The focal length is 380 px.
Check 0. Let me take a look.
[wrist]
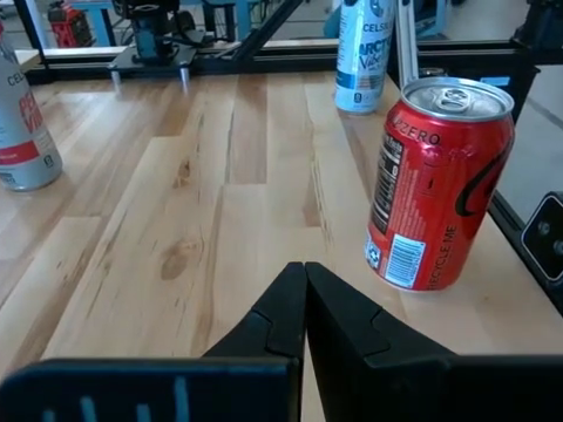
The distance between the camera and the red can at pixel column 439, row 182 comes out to 0.196 metres.
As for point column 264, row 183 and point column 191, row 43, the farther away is point column 191, row 43.
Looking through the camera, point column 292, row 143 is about 0.415 metres away.
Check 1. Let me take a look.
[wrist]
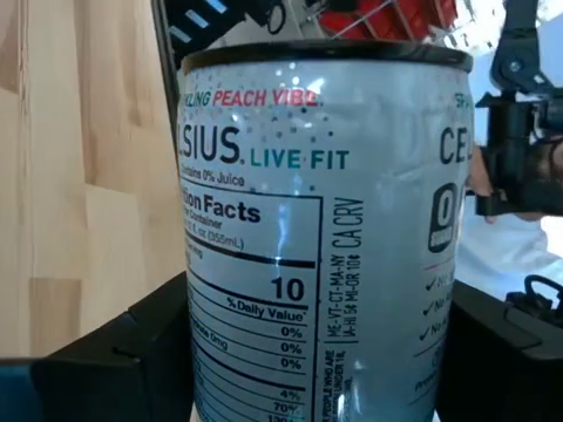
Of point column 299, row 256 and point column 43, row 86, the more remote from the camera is point column 43, row 86.
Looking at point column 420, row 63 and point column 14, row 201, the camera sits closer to point column 420, row 63.
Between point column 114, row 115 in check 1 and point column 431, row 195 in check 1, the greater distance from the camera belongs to point column 114, row 115 in check 1.
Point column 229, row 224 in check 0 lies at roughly 0.310 metres from the camera.
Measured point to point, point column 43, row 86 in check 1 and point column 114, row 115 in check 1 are 0.058 metres apart.
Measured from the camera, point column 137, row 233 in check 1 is 0.292 metres away.
